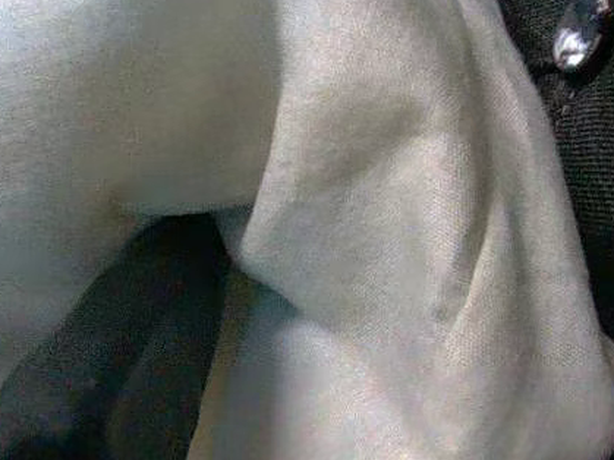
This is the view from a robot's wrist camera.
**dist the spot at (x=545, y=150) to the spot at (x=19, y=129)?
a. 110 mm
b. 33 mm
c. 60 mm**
c. 60 mm

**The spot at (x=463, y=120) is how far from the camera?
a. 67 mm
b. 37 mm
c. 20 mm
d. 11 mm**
a. 67 mm

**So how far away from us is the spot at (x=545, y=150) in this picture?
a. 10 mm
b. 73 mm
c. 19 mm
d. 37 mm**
b. 73 mm

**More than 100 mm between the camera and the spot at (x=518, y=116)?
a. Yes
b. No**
b. No

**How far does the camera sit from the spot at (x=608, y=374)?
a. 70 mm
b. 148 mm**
a. 70 mm

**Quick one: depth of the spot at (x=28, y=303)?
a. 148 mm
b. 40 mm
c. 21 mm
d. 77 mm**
d. 77 mm

